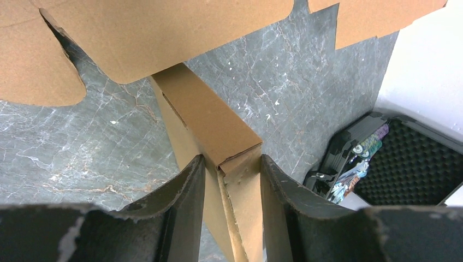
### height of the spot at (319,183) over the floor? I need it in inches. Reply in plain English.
Its height is 1.1 inches.

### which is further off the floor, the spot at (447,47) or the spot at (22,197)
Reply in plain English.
The spot at (447,47) is higher.

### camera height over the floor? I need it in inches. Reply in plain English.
It's 7.8 inches up.

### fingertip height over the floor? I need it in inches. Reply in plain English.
I'd estimate 4.6 inches.

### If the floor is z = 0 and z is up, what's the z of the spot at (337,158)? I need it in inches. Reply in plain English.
It's 1.5 inches up.

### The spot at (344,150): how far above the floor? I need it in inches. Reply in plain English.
Its height is 1.8 inches.

